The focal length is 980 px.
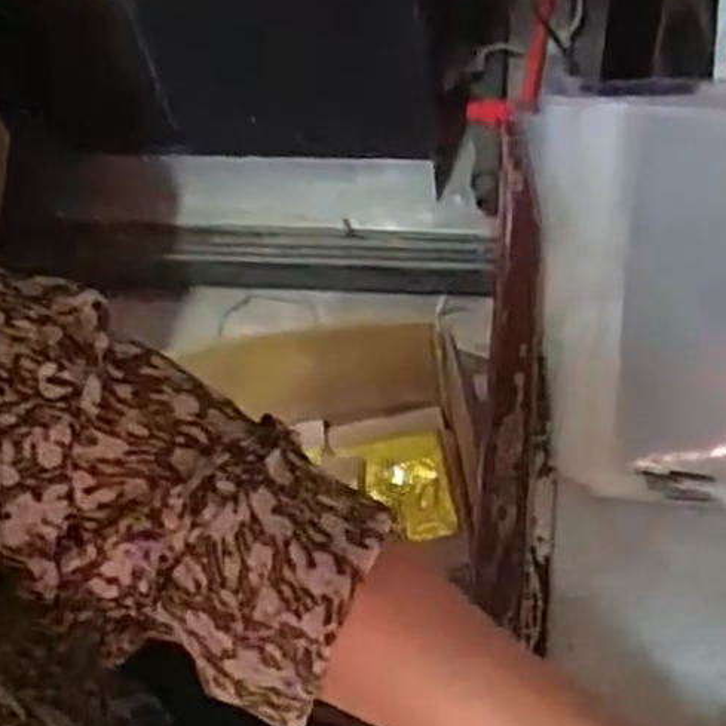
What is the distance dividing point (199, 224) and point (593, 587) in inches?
41.80

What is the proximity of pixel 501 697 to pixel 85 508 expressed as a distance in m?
0.139

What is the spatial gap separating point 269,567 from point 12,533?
0.255ft

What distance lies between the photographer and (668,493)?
0.400 metres

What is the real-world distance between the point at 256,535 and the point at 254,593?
1.8 cm

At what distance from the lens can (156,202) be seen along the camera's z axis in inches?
51.97

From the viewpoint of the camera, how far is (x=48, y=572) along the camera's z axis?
311 mm

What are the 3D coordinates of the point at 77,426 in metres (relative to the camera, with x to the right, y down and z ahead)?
(-0.086, 0.020, 0.305)

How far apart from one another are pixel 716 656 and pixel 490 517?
0.346 ft

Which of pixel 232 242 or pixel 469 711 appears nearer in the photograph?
pixel 469 711

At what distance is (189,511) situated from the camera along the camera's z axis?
0.298m

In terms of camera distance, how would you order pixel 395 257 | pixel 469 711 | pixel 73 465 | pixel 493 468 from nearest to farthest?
1. pixel 469 711
2. pixel 73 465
3. pixel 493 468
4. pixel 395 257

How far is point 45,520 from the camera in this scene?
11.98 inches

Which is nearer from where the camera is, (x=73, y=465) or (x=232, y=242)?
(x=73, y=465)

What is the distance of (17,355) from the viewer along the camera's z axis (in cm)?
30.0

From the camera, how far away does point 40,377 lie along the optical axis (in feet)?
0.990

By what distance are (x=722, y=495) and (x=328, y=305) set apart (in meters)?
1.014

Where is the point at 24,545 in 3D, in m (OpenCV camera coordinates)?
(-0.103, 0.057, 0.304)

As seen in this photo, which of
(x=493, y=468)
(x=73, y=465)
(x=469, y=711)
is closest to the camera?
(x=469, y=711)

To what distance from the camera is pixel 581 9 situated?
1557 mm

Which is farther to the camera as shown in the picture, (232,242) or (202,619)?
(232,242)

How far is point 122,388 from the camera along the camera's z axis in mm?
319

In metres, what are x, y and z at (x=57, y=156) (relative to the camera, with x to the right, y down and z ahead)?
(-0.383, -0.255, 1.310)
